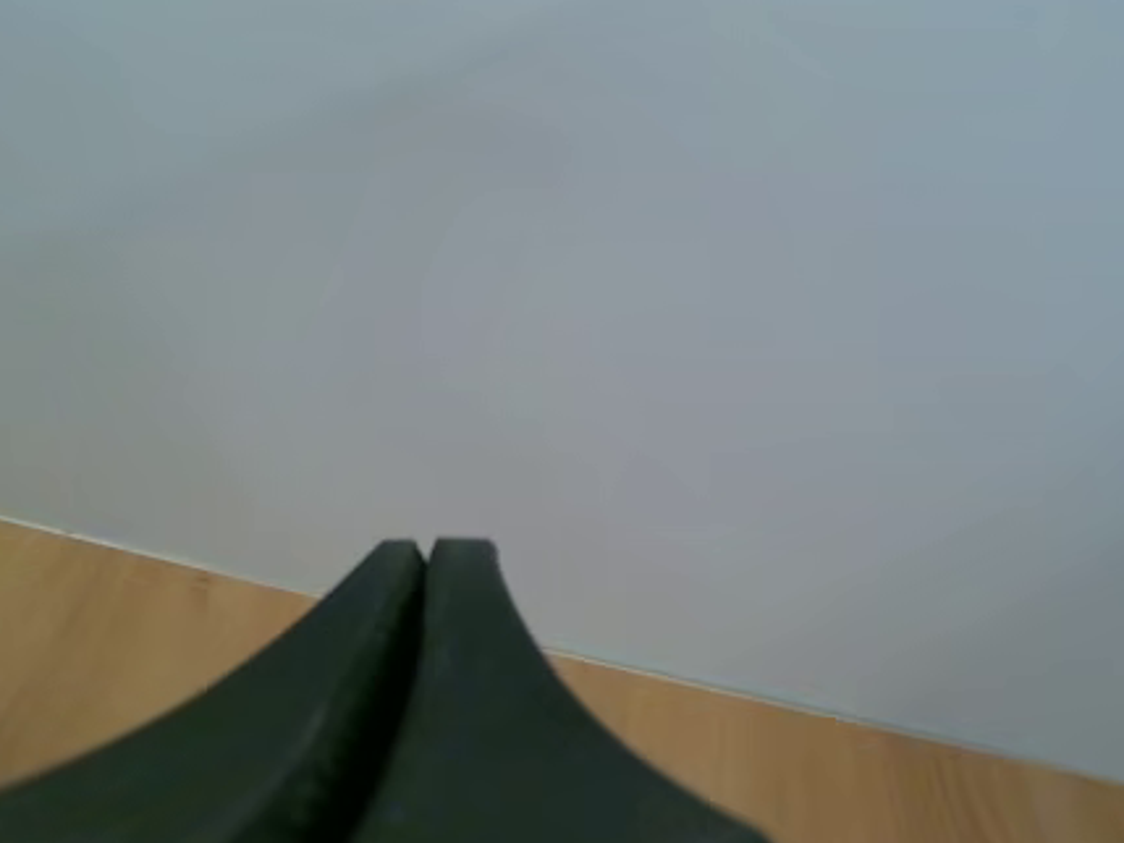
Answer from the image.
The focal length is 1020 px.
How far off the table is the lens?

415 millimeters

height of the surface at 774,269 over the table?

236 millimeters

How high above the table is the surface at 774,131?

287 millimeters

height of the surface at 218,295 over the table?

164 millimeters

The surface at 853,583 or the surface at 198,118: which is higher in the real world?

the surface at 198,118

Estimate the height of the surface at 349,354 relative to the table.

151 millimeters

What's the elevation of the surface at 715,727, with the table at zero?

0 millimeters

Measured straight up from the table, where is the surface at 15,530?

0 millimeters

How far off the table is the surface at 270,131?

242 millimeters

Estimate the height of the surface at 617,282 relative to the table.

215 millimeters

